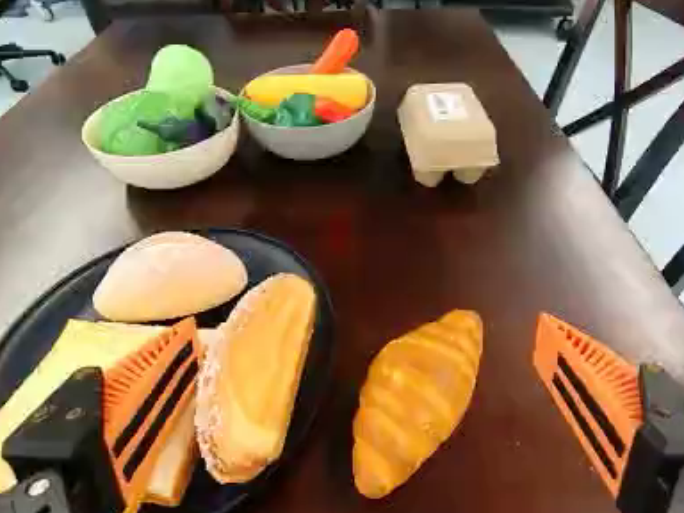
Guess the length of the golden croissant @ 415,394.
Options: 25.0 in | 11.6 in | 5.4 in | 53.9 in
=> 5.4 in
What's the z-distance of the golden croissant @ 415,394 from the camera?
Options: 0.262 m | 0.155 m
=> 0.262 m
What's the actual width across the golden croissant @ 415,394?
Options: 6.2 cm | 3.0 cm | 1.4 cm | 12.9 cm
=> 6.2 cm
